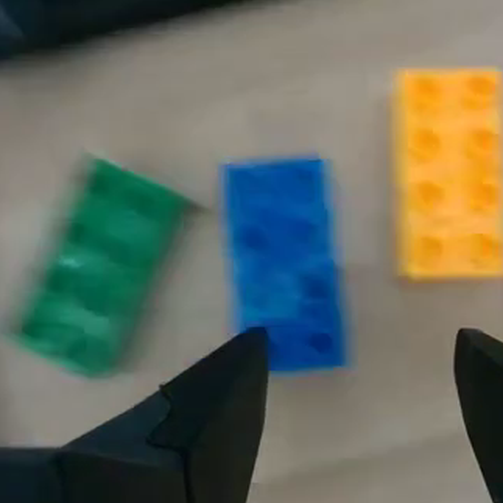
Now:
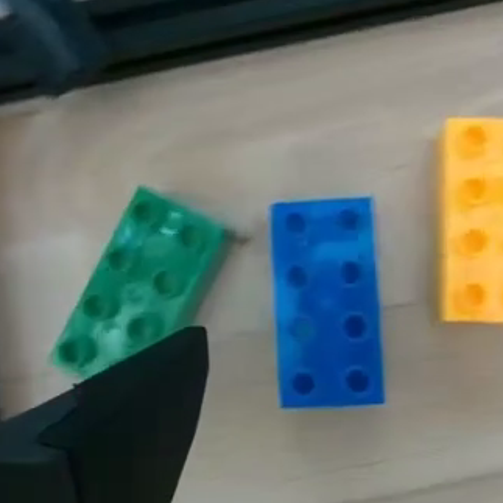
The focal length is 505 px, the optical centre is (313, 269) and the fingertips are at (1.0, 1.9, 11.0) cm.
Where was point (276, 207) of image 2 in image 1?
[228, 170]
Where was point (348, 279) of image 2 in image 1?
[305, 240]
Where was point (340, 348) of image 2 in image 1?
[302, 311]
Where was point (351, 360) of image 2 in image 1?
[314, 323]
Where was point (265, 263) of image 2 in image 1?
[221, 227]
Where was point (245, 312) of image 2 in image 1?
[204, 278]
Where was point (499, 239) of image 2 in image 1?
[455, 192]
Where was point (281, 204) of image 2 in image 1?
[233, 167]
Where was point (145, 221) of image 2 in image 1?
[102, 194]
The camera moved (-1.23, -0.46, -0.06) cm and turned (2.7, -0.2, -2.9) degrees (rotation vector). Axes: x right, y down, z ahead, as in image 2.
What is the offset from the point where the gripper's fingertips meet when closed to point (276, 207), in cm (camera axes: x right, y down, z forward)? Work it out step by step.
In image 1: (228, 170)
Lens distortion: small
With the camera's turn undone = (228, 170) rotated by (-2.7, 0.2, 2.9) degrees = (235, 190)
Parallax in x = 235 - 276 = -41 px
Pixels from centre = 235 - 313 = -78 px
Depth = (focal length * move right - pixels from centre * move ahead) / parallax = (505 * (-1.23) - (-78) * (-0.06)) / (-41) = (-621.15 - 4.68) / (-41) = -625.83 / (-41) = 15.3 cm
Right of the camera = (x - centre x) * depth / focal length = (276 - 313) * 15.3 / 505 = -1.1 cm
Down from the camera = (y - centre y) * depth / focal length = (207 - 269) * 15.3 / 505 = -1.9 cm
From the fingertips = (right, down, depth) - fingertips = (-1.1, -1.9, 15.3) - (1.0, 1.9, 11.0) = (-2.1, -3.8, 4.3) cm
Between the fingers? no
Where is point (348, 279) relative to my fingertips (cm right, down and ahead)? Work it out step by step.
In image 1: (305, 240)
Lens distortion: small
With the camera's turn undone = (305, 240) rotated by (-2.7, 0.2, 2.9) degrees = (308, 263)
Parallax in x = 308 - 348 = -40 px
Pixels from centre = 308 - 313 = -5 px
Depth = (focal length * move right - pixels from centre * move ahead) / parallax = (505 * (-1.23) - (-5) * (-0.06)) / (-40) = (-621.15 - 0.3) / (-40) = -621.45 / (-40) = 15.5 cm
Right of the camera = (x - centre x) * depth / focal length = (348 - 313) * 15.5 / 505 = 1.1 cm
Down from the camera = (y - centre y) * depth / focal length = (279 - 269) * 15.5 / 505 = 0.3 cm
From the fingertips = (right, down, depth) - fingertips = (1.1, 0.3, 15.5) - (1.0, 1.9, 11.0) = (0.1, -1.6, 4.5) cm
Between the fingers? no
